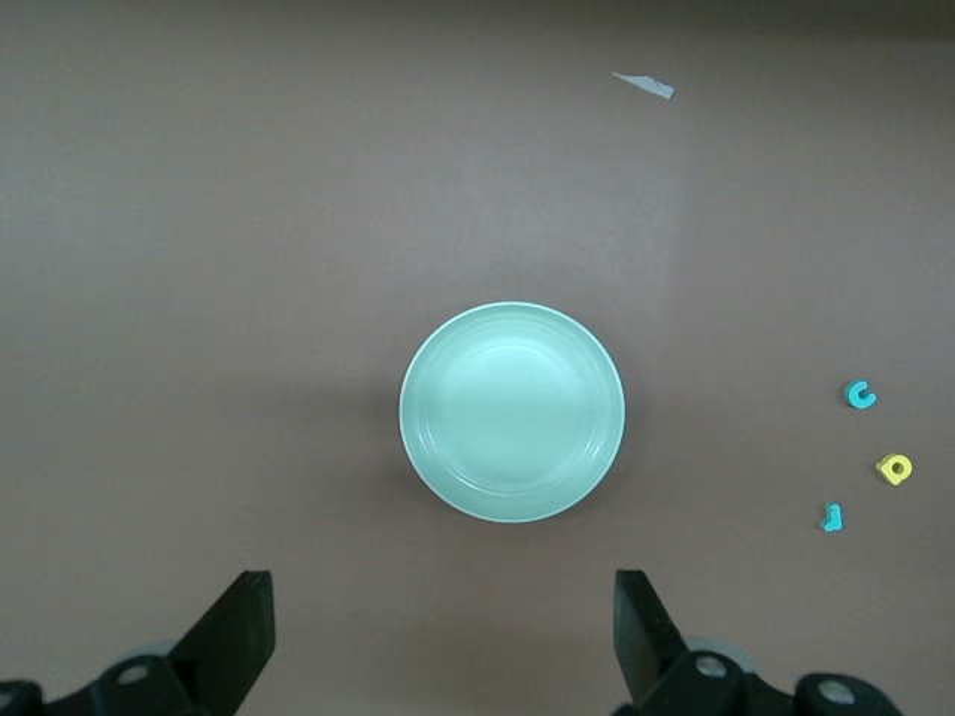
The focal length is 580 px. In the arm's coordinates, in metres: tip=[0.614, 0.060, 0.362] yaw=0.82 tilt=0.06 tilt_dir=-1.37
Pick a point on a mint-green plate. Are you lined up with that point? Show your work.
Mint-green plate: at (512, 394)
Going straight down, the gripper lands at: (484, 378)
Gap right in the image ≈ 0.026 m
Gap up in the image ≈ -0.014 m
Image right, in the arm's axes = (cos(yaw), sin(yaw)) = (cos(0.82), sin(0.82)) = (0.682, 0.731)
Image up, in the arm's axes = (-sin(yaw), cos(yaw)) = (-0.731, 0.682)
Move = gap right × image right + gap up × image up = 0.026 × (0.682, 0.731) + (-0.014) × (-0.731, 0.682) = (0.028, 0.009) m
New position = tip + move = (0.614, 0.060) + (0.028, 0.009) = (0.642, 0.069) m
Length of the move = √(0.028² + 0.009²) = 0.029 m
Lined up (within 0.02 m)? 0.029 ≥ 0.02, so no
